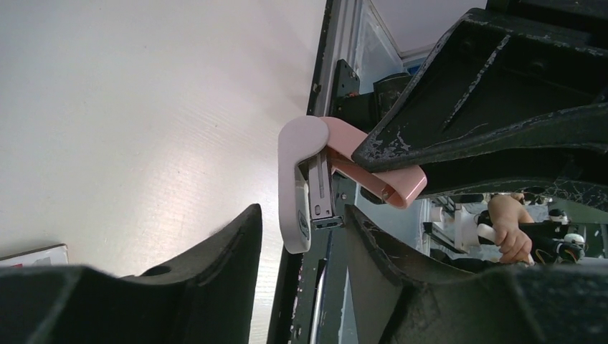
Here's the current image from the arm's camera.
Q1. Which sits further from the lens, the spot at pixel column 194, row 275 or the spot at pixel column 171, row 232?
A1. spot at pixel column 171, row 232

Q2. Which sits further from the lens, the spot at pixel column 459, row 253 or the spot at pixel column 23, row 275?
A2. spot at pixel column 459, row 253

Q3. Which sits further from the lens, the spot at pixel column 209, row 165 or the spot at pixel column 150, row 61?
A3. spot at pixel column 209, row 165

Q4. Can you estimate how far the spot at pixel column 23, row 275 is from the spot at pixel column 150, row 61? In centimeters, please. No need to be exact. Digits only.
A4. 29

Q5. Length of the straight line joining the spot at pixel column 194, row 275 and the spot at pixel column 570, row 178? In centimeters, please. No need to be exact. Digits only.
A5. 16

Q6. At what distance from the camera does the spot at pixel column 570, row 178 appear? In centimeters, please. No need to be exact. Digits only.
A6. 13

Q7. How far is the spot at pixel column 209, row 165 located from the spot at pixel column 171, row 232? In centimeters, please. No need to be exact. Digits only.
A7. 8

